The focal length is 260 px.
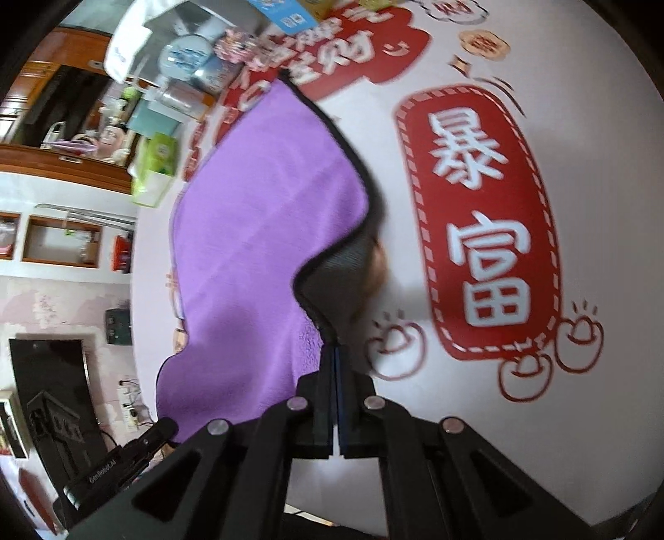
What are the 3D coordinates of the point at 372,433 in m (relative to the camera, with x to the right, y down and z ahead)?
(0.012, 0.046, 0.069)

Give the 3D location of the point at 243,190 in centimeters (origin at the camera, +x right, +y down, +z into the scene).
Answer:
(-9.7, -10.3, 25.0)

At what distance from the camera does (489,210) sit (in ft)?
0.450

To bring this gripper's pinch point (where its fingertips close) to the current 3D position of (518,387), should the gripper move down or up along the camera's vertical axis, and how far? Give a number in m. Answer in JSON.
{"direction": "down", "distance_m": 0.029}

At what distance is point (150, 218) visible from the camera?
16.81 inches

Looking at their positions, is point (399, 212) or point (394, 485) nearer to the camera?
point (394, 485)

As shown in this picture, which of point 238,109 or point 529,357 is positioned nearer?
point 529,357

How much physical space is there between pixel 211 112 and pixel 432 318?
464 mm

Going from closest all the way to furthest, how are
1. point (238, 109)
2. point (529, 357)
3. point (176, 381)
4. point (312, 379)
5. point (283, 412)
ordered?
point (283, 412) → point (312, 379) → point (529, 357) → point (176, 381) → point (238, 109)

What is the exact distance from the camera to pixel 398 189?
0.170 metres

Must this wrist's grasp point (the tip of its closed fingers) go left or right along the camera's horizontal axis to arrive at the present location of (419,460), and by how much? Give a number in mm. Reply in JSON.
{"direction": "right", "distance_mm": 21}

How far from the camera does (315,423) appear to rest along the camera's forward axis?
0.072 metres

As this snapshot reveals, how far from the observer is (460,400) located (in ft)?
0.460

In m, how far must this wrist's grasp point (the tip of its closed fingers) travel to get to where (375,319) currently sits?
0.055

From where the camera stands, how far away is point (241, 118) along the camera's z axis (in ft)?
0.890

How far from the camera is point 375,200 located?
0.178 meters

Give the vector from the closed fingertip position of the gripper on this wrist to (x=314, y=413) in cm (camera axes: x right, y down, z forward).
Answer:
(-0.7, 0.6, -5.3)

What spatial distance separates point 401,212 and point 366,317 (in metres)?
0.078

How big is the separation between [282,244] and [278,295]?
44 millimetres

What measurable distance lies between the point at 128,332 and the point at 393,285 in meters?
1.608

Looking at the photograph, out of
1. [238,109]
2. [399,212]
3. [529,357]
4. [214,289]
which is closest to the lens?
[529,357]

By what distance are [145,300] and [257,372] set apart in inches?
14.28

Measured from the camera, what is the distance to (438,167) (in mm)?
155

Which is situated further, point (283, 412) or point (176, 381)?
point (176, 381)

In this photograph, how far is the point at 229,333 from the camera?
0.807 ft

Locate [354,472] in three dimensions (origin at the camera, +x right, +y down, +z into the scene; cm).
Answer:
(1.8, 16.0, 17.3)

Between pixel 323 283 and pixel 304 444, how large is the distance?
0.114 meters
